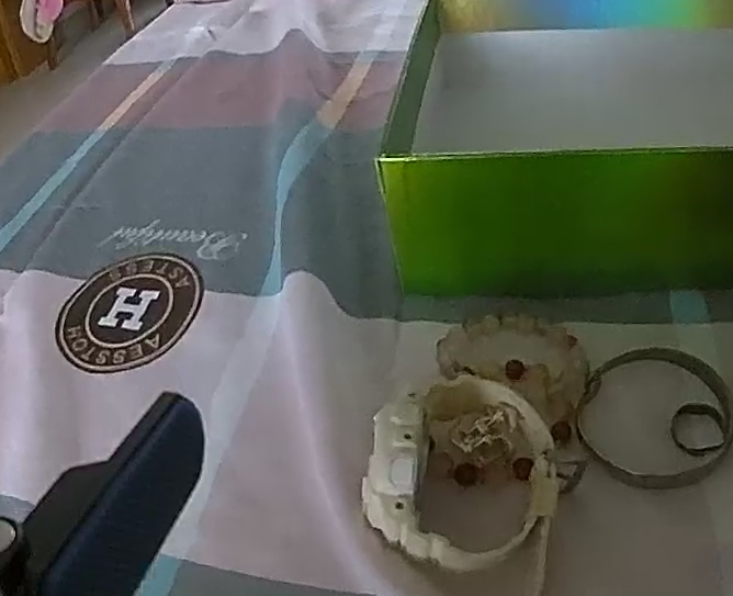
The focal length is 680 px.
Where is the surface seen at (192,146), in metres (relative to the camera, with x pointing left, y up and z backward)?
(0.119, 0.098, -0.437)

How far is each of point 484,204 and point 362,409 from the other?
0.301 feet

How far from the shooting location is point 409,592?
20.2 cm

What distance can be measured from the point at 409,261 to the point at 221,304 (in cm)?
9.7

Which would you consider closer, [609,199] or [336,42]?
[609,199]

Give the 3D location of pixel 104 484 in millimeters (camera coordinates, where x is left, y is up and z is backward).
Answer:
(38, -27, -89)

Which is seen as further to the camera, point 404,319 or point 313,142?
point 313,142

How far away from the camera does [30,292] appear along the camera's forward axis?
1.146 feet

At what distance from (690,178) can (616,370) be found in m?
0.080

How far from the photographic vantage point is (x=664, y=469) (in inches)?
8.40

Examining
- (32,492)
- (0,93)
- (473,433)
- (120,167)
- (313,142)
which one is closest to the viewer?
(473,433)

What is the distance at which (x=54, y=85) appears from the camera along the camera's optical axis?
8.840 feet

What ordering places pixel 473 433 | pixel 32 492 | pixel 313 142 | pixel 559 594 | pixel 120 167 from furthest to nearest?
pixel 120 167 > pixel 313 142 > pixel 32 492 > pixel 473 433 > pixel 559 594

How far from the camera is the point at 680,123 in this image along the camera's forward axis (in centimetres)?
35.4

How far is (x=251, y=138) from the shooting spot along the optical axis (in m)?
0.430

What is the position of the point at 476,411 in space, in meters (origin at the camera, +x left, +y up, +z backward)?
(-0.037, -0.040, -0.231)

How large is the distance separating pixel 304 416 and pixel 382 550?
0.211 ft

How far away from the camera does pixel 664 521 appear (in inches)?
7.85

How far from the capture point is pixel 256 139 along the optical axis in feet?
1.408

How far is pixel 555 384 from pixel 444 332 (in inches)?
2.14

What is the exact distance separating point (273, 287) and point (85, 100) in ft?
1.101

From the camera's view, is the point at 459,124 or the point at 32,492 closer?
the point at 32,492

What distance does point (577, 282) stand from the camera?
0.276m
